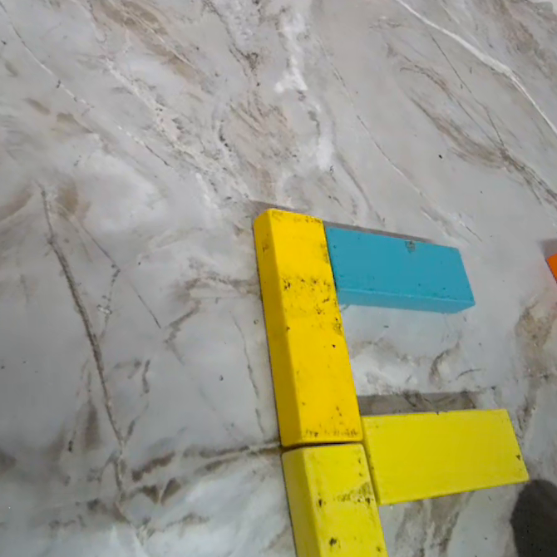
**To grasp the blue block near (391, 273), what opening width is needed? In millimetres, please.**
33

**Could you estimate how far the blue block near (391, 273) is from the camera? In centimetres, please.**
26.2

